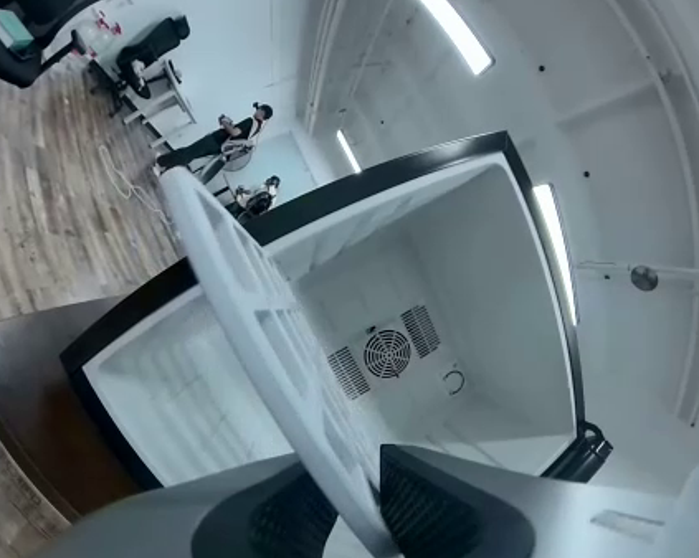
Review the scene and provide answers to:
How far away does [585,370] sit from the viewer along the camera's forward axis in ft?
6.386

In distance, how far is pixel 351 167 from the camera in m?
4.514

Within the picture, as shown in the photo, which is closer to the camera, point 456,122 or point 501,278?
point 501,278

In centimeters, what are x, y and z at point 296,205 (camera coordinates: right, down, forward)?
(-3.5, -5.0, 16.8)

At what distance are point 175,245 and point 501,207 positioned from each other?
2835mm

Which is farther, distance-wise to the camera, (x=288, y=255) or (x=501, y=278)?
(x=501, y=278)

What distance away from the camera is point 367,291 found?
373 millimetres

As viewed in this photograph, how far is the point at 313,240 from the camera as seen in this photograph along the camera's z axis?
7.27 inches

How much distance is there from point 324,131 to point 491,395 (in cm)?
508.0

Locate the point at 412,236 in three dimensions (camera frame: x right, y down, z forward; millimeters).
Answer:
(95, -66, 379)

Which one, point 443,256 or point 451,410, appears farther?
point 451,410

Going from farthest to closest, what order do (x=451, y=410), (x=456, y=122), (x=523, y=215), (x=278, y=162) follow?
(x=278, y=162) > (x=456, y=122) > (x=451, y=410) > (x=523, y=215)

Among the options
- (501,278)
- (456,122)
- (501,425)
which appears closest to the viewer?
(501,278)

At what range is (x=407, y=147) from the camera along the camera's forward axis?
11.323 feet

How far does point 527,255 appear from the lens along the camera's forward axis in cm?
22.0

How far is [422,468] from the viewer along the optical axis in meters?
0.071

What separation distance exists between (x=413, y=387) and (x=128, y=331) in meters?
0.385

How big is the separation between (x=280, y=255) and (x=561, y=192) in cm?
270.8

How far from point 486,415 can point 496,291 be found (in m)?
0.219

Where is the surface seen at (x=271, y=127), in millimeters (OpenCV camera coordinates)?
(-1387, -2784, 4267)

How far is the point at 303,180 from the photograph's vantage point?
4328mm

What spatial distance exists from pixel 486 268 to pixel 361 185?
0.615ft

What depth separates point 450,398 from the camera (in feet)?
1.282
